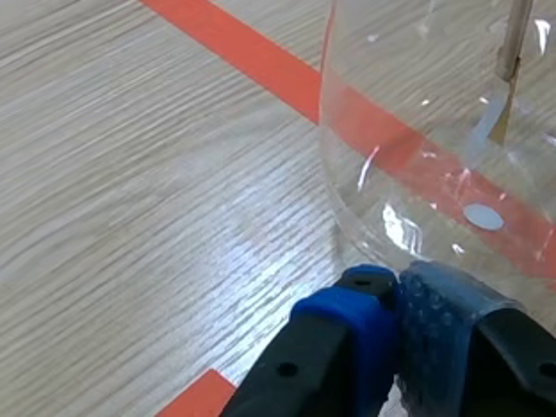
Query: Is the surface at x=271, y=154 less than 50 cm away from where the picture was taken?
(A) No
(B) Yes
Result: B
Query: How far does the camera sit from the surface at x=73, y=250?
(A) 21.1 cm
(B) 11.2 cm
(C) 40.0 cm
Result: A
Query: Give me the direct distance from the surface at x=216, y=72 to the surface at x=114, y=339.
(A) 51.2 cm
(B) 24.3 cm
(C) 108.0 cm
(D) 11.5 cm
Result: D
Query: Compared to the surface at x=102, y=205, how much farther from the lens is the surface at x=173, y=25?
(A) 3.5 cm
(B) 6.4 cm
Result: B
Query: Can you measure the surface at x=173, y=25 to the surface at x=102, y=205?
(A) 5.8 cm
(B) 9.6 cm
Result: B
